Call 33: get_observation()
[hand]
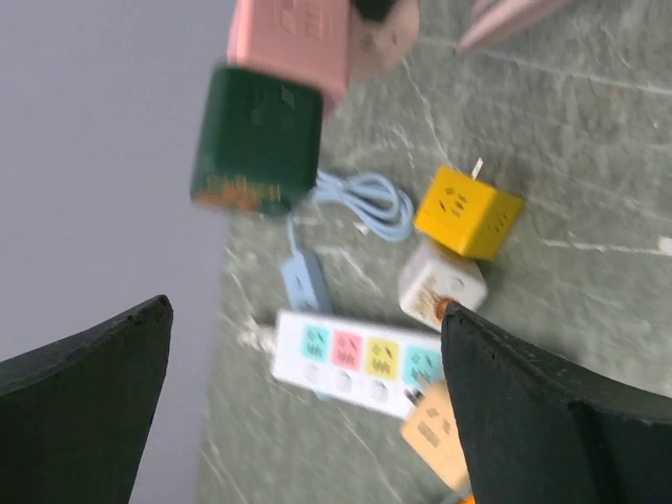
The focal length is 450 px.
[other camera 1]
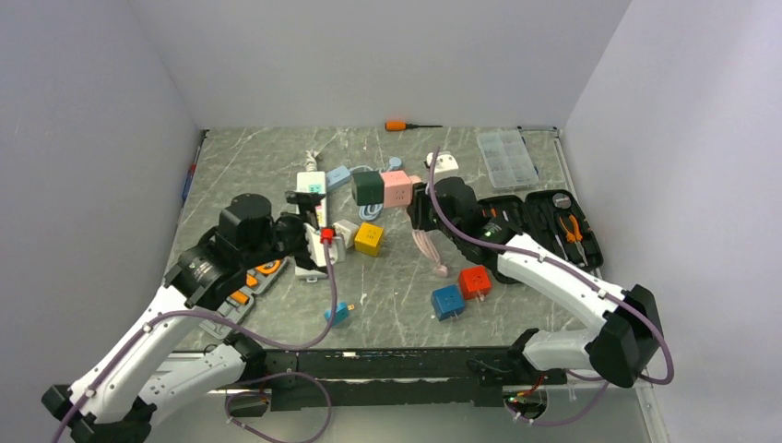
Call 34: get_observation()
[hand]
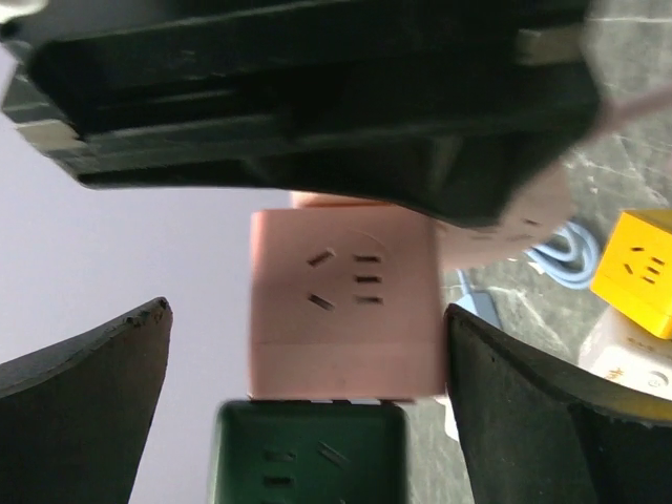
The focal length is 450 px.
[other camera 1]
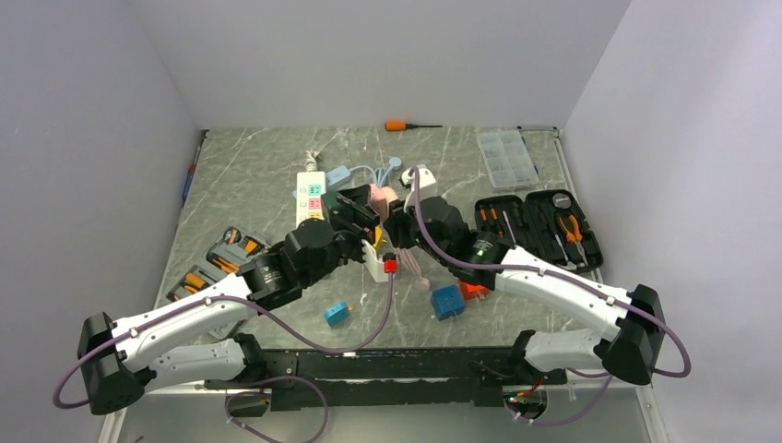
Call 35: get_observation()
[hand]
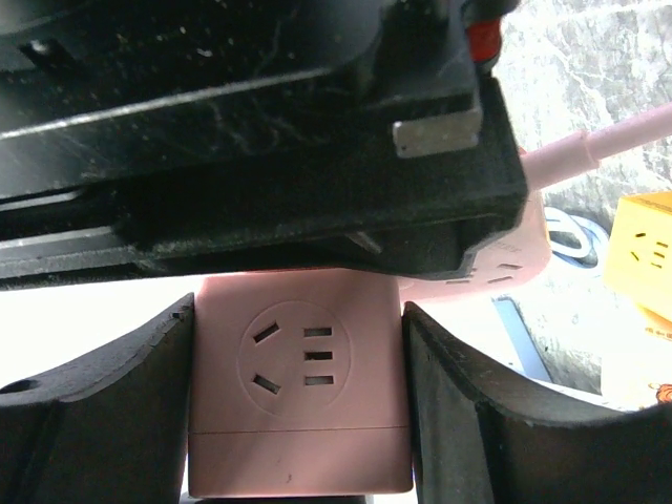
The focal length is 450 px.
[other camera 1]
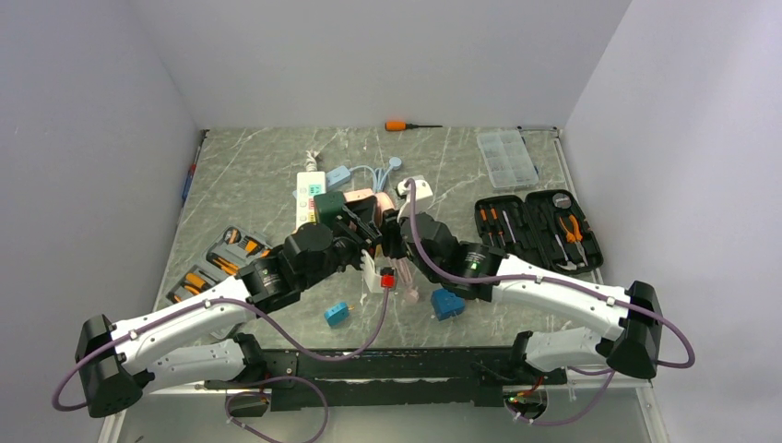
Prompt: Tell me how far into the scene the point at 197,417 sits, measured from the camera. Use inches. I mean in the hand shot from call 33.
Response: 28.7 inches

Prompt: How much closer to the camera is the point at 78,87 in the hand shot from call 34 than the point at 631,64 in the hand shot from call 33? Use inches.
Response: 11.0 inches

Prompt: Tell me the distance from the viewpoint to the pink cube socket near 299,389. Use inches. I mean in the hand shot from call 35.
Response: 4.6 inches

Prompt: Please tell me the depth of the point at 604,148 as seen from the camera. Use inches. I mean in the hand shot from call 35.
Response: 4.3 inches

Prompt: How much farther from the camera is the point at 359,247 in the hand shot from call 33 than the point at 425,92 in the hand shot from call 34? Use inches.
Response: 17.7 inches

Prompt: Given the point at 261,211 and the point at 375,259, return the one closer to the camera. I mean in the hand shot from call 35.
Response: the point at 261,211

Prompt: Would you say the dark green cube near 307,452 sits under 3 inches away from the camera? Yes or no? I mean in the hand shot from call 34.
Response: no

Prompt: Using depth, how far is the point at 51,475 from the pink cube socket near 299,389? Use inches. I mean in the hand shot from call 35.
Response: 2.5 inches

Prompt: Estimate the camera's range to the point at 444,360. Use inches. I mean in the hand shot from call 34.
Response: 5.1 inches

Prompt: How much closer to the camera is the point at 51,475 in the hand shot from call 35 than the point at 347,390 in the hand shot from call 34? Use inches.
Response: 2.6 inches

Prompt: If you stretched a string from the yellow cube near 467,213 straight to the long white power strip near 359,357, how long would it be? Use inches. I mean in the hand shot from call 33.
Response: 6.9 inches

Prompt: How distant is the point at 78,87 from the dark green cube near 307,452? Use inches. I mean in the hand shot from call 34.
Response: 4.0 inches

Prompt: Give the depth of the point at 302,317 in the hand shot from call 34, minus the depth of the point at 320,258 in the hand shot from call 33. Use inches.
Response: -17.3 inches

